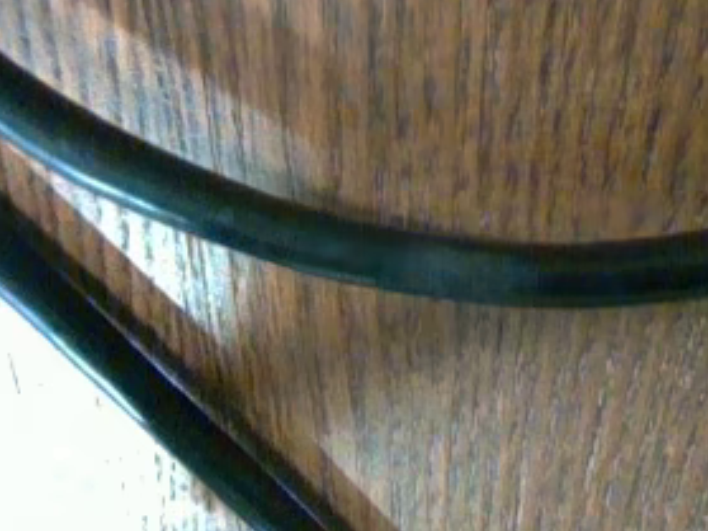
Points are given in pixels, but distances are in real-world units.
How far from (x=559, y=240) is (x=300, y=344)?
3.0 cm

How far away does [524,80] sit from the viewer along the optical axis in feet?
0.222

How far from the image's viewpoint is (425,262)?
0.069 m

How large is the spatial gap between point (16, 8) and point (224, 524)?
6.3cm

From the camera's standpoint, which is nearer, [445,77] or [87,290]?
[445,77]

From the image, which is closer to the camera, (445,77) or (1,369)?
(445,77)

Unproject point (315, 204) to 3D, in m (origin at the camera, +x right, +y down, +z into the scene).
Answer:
(-0.003, -0.006, 0.079)

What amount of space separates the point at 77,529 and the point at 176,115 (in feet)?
0.209

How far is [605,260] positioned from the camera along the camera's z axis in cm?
6.7

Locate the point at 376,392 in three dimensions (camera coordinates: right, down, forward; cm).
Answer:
(0.3, 1.4, 8.9)

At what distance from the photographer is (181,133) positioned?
0.080m

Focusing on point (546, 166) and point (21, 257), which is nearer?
point (546, 166)

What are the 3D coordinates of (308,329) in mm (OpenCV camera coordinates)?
(-4, 7, 87)

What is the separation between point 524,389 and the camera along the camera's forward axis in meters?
0.083

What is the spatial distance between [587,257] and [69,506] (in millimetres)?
79

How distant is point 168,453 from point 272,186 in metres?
0.040

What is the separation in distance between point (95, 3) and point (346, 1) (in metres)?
0.022

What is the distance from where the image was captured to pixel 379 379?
0.088 metres

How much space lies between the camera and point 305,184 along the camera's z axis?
0.079m

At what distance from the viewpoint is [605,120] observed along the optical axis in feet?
0.221

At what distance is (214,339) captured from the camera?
9.1 centimetres
